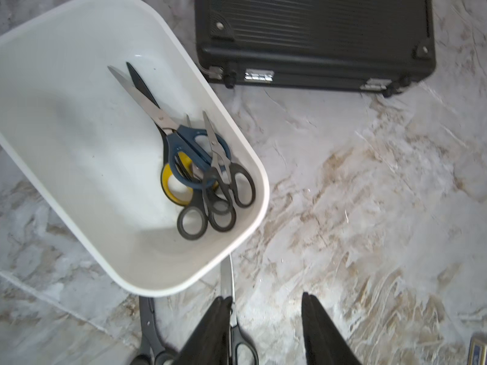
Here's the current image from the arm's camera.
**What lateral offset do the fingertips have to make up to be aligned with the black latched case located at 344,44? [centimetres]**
8.6cm right

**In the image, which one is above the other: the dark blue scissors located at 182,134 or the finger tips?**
the dark blue scissors located at 182,134

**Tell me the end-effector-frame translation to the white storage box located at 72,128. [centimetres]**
21.2cm left / 4.2cm up / 16.3cm forward

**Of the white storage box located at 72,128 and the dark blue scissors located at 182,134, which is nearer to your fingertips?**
the dark blue scissors

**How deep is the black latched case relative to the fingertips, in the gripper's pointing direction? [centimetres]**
20.8cm

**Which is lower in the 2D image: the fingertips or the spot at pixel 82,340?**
the spot at pixel 82,340

